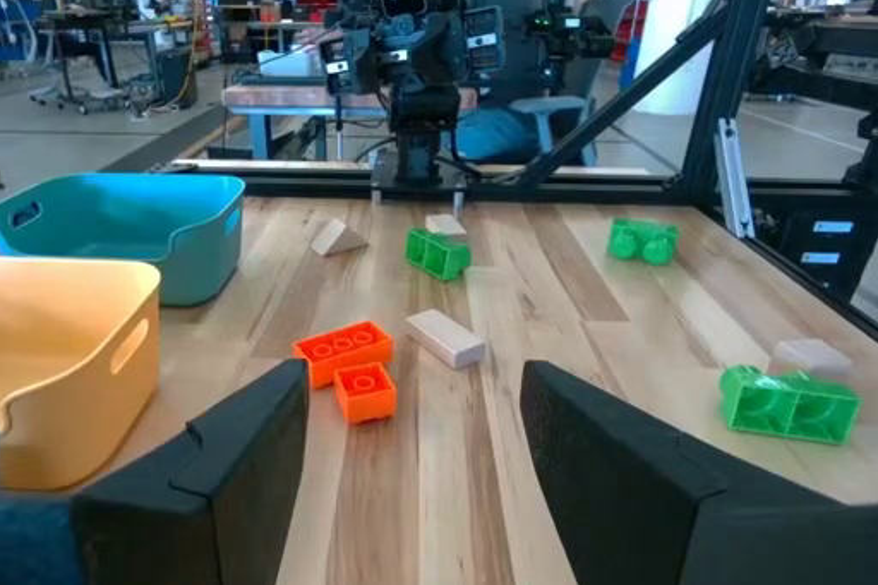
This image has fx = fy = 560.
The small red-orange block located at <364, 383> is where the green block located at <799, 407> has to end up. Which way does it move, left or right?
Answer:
left
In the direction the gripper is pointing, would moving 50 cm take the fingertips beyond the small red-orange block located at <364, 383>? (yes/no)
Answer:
yes
